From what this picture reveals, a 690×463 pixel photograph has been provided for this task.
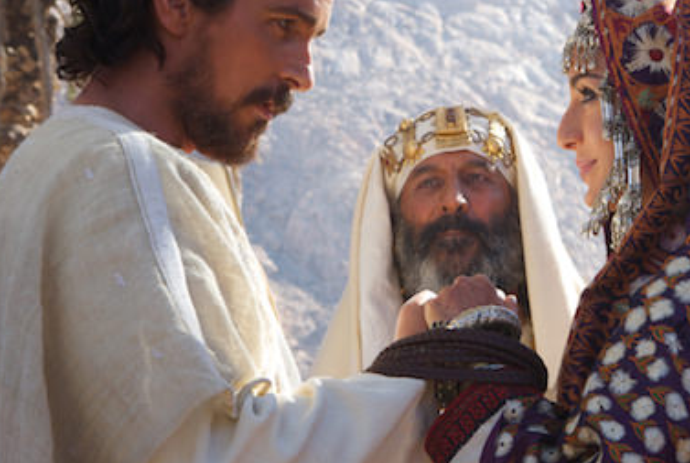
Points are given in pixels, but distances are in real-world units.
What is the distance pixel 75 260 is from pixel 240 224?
49cm

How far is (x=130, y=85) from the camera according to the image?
2.71m

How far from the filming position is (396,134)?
5.06 m

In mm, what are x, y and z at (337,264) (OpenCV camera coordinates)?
(-376, 1745, 64752)

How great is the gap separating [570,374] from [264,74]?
37.4 inches

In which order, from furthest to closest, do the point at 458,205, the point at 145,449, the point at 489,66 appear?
the point at 489,66 → the point at 458,205 → the point at 145,449

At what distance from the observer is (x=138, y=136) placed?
96.4 inches

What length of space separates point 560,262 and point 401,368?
228 centimetres

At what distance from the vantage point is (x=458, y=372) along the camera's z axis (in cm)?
239

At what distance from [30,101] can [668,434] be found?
36.7ft

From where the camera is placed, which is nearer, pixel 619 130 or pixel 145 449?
pixel 145 449

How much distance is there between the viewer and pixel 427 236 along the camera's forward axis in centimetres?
479

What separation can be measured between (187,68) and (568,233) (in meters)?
61.1

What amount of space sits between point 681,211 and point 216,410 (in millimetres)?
961

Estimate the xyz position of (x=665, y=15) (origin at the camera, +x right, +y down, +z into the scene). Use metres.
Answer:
(0.67, -0.45, 2.51)

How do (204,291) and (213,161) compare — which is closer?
(204,291)

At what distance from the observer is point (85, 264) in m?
2.29

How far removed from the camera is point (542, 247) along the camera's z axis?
15.2 feet

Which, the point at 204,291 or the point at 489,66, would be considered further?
the point at 489,66

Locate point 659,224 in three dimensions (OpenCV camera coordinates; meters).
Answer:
(0.61, -0.01, 2.32)

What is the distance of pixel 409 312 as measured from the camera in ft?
9.30

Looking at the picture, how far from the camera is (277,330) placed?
254cm

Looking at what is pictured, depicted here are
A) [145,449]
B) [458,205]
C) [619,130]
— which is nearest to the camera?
[145,449]
